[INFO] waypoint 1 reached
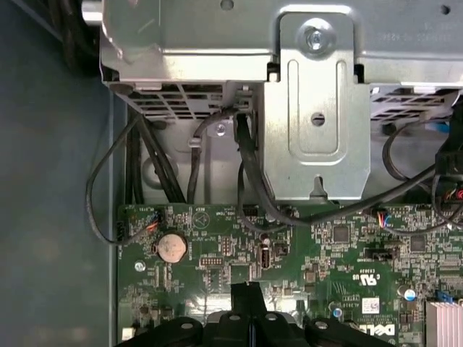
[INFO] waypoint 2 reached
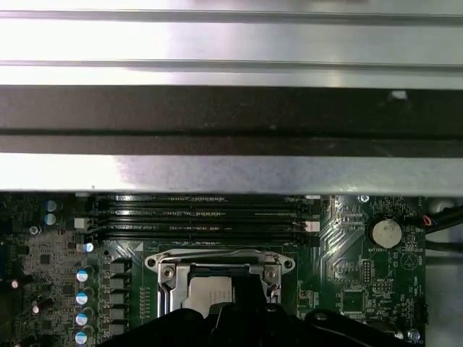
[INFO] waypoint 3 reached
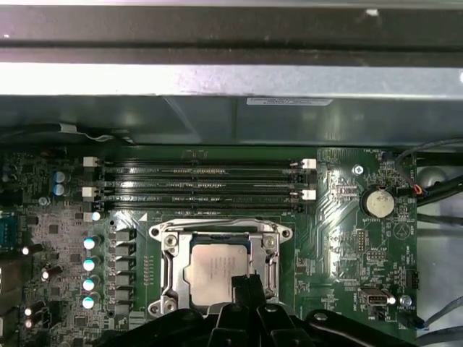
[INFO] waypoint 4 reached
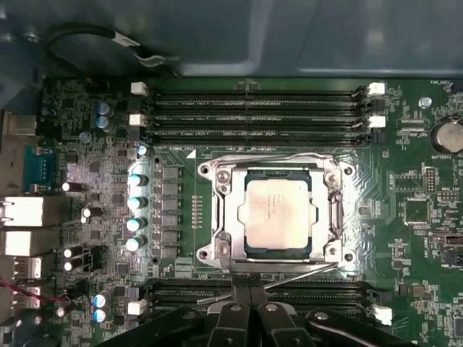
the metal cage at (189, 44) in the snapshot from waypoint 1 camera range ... 0.127 metres
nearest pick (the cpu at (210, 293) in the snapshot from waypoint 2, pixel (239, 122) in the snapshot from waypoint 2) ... pixel (239, 122) in the snapshot from waypoint 2
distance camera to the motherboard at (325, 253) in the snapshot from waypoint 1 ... 0.209 metres
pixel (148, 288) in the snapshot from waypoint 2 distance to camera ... 0.197 metres
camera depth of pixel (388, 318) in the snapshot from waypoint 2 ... 0.197 metres
